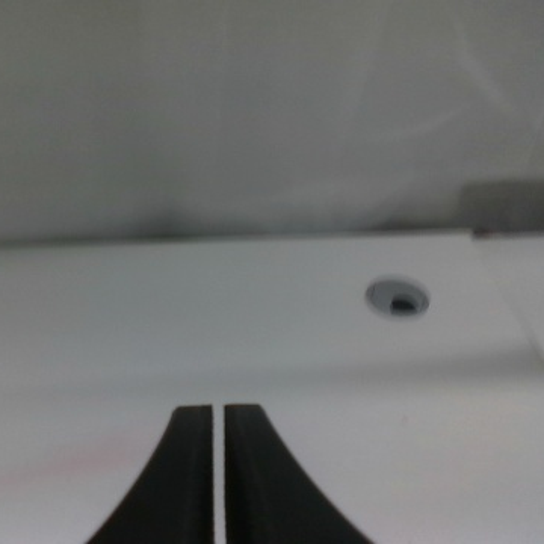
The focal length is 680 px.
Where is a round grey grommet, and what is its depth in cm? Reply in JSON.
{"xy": [398, 296], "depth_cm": 63.7}
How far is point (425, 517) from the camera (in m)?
0.461
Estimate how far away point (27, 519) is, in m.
0.463
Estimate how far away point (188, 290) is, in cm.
64.8
